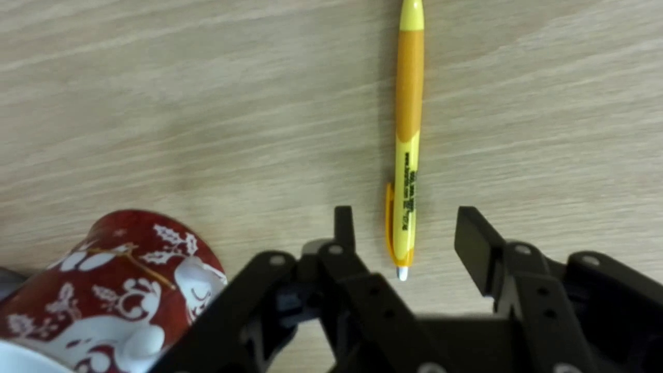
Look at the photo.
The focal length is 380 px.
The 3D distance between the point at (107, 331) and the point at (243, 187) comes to 83 millimeters.
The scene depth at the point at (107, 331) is 146 millimeters.
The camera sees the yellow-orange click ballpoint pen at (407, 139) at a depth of 162 millimeters.
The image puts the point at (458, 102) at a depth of 160 millimeters.
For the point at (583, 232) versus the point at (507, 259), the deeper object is the point at (583, 232).
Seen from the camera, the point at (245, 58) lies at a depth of 164 millimeters.
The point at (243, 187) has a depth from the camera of 193 millimeters.
